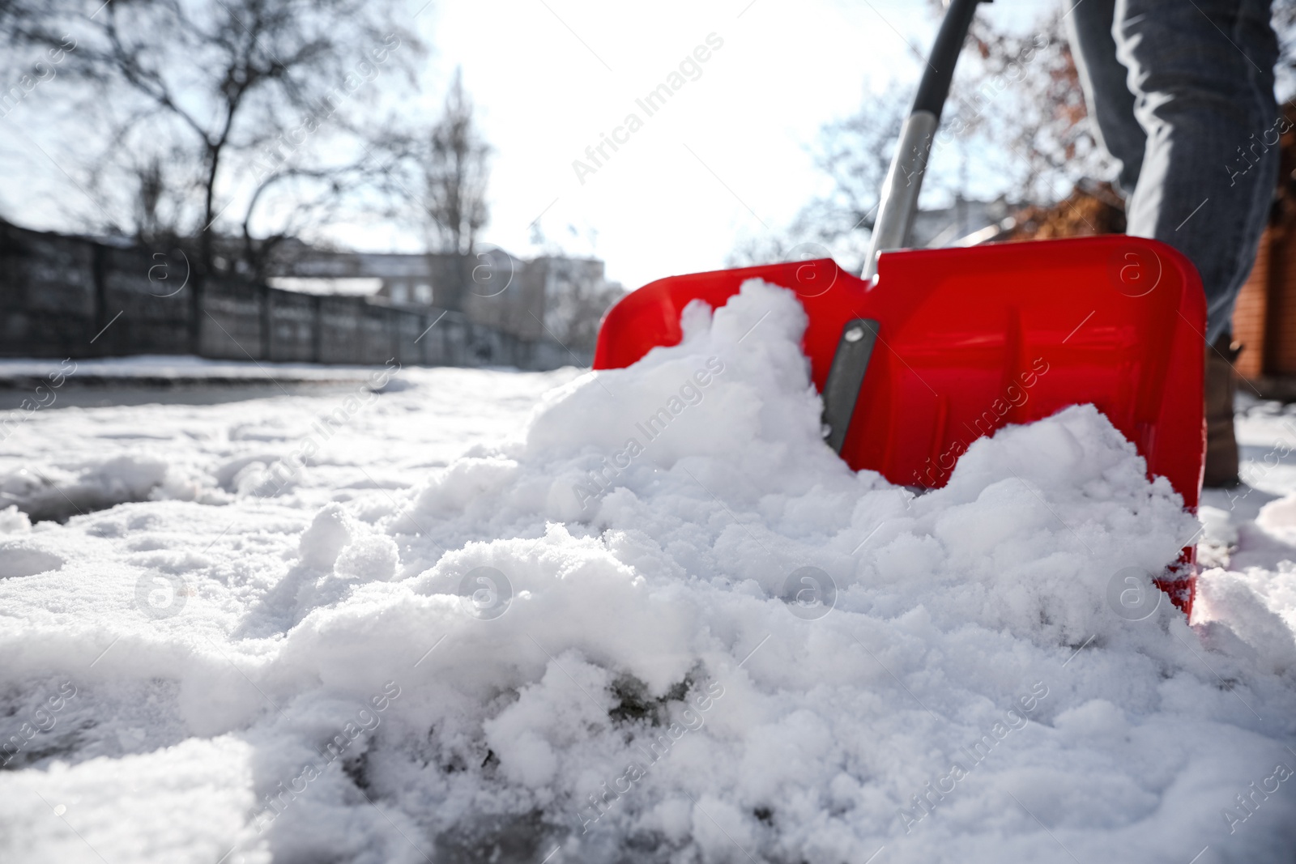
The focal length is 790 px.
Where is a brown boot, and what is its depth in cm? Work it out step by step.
Location: (1221, 414)
Endpoints: (1220, 487), (1222, 336)
Apparent span = √((1222 - 1220)² + (487 - 336)²) = 151 px
Real span ≈ 18.2 cm
Distance = focal length × real span / apparent span = 790 × 18.2 / 151 = 95.2 cm
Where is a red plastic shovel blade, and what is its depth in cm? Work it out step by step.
Location: (982, 343)
Endpoints: (604, 323), (1200, 359)
Apparent span = √((1200 - 604)² + (359 - 323)²) = 597 px
Real span ≈ 46.0 cm
Distance = focal length × real span / apparent span = 790 × 46.0 / 597 = 60.9 cm
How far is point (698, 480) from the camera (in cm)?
59.4
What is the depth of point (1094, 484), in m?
0.536
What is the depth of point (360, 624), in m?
0.439
